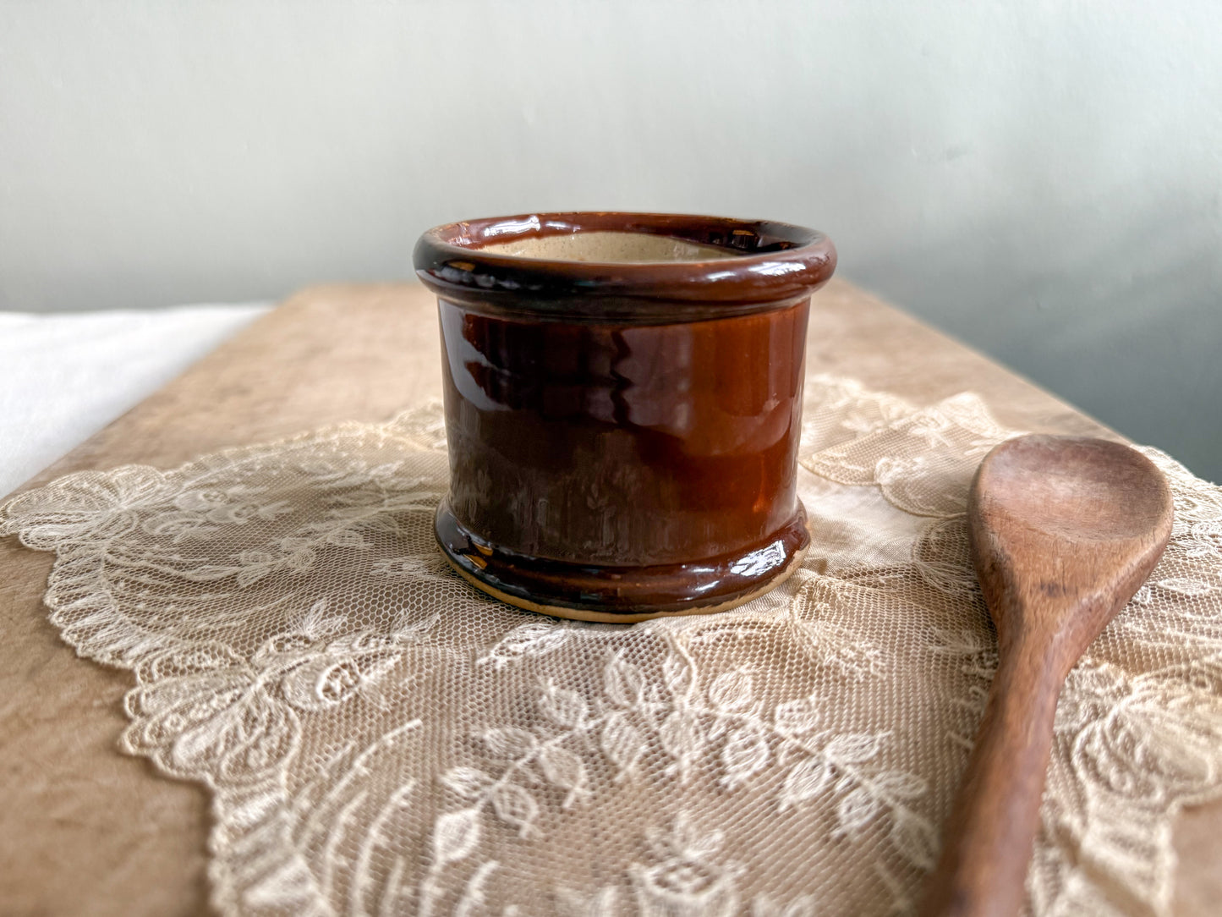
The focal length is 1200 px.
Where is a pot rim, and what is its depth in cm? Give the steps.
Position in the image: (625, 284)
Edges: (416, 266), (834, 269)
Size in the image = √((834 − 416)² + (269 − 266)²) = 418 px
True size ≈ 8.8 cm
Distance = focal length × true size / size in the image = 1200 × 8.8 / 418 = 25.3 cm
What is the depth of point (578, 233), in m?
0.33
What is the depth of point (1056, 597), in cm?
26.3
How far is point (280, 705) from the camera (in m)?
0.25
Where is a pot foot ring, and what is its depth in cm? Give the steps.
Position in the image: (622, 582)
Edges: (450, 564), (783, 579)
Size in the image = √((783 − 450)² + (579 − 564)²) = 333 px
True size ≈ 7.8 cm
Distance = focal length × true size / size in the image = 1200 × 7.8 / 333 = 28.1 cm
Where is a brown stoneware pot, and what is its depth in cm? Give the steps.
Position in the image: (623, 408)
Edges: (620, 213), (627, 620)
Size in the image = √((627 − 620)² + (620 − 213)²) = 407 px
True size ≈ 9.2 cm
Distance = focal length × true size / size in the image = 1200 × 9.2 / 407 = 27.1 cm
